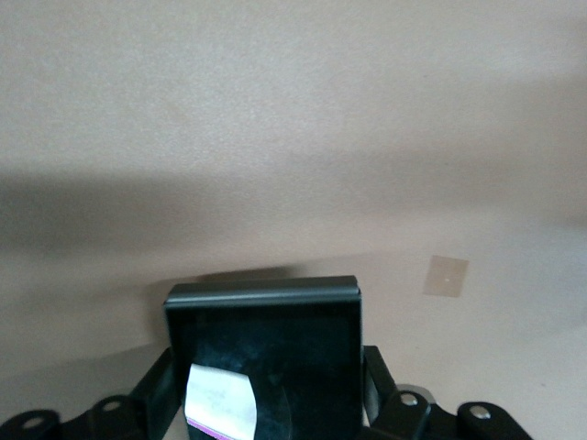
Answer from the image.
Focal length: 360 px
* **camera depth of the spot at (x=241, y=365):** 131 millimeters
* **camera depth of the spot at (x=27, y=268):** 133 millimeters
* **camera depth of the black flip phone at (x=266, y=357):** 130 millimeters
